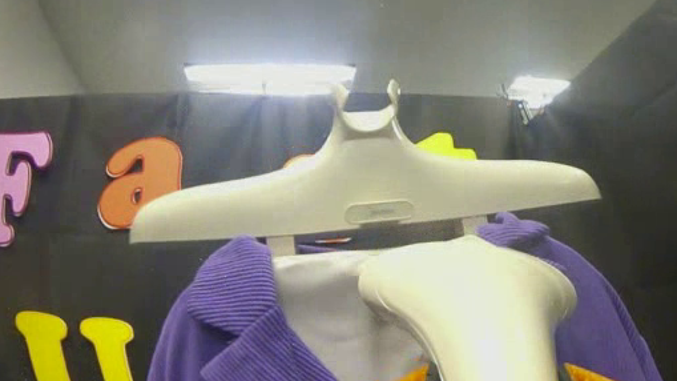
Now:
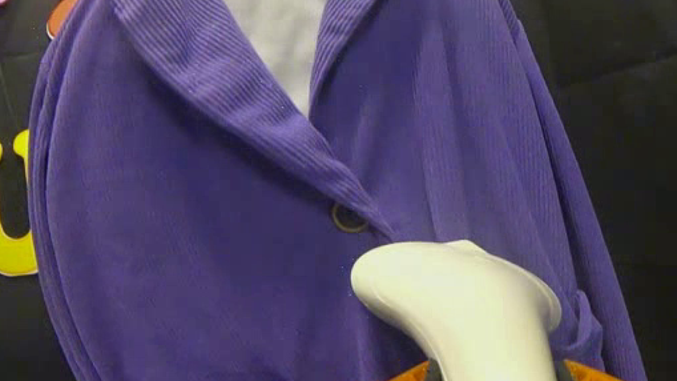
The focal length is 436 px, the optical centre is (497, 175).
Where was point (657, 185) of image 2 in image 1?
out of view
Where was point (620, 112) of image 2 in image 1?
out of view
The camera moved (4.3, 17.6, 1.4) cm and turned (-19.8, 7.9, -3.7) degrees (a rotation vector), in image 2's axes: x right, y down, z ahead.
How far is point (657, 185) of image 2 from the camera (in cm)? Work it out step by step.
Match in image 1: out of view, so can't triangulate
Estimated depth ≈ 69.3 cm
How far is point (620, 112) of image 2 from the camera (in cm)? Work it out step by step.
Match in image 1: out of view, so can't triangulate
Estimated depth ≈ 74.5 cm
